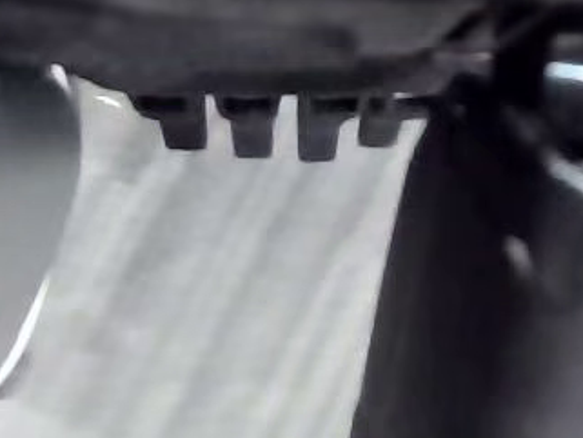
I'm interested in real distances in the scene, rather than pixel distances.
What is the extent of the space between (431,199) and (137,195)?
0.64m

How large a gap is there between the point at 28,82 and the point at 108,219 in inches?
23.69

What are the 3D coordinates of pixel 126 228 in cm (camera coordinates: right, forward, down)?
(-20.3, 67.2, 1.1)

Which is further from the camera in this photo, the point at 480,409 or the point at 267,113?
the point at 267,113

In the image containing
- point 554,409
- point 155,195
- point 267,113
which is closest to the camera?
point 554,409

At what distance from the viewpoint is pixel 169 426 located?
77.9 cm

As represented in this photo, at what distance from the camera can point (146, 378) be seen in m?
0.74

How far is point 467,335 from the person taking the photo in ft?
0.18

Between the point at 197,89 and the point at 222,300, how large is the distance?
2.264ft

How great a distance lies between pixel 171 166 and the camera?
26.25 inches

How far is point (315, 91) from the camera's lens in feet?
0.23

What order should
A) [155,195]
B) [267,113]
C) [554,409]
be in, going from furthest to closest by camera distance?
[155,195] → [267,113] → [554,409]

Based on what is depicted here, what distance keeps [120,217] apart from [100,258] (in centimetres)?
5.7

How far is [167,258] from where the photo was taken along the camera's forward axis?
0.70m

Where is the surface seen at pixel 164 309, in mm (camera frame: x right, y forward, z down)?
(-166, 724, 117)

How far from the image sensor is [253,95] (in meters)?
0.08

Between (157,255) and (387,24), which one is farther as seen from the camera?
(157,255)

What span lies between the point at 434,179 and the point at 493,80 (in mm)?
12

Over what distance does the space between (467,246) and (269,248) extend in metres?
0.69

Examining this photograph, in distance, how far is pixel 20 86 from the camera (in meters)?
0.09

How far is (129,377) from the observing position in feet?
2.42

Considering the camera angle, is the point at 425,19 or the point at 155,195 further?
the point at 155,195

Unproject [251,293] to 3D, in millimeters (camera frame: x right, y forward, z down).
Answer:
(-54, 758, 101)
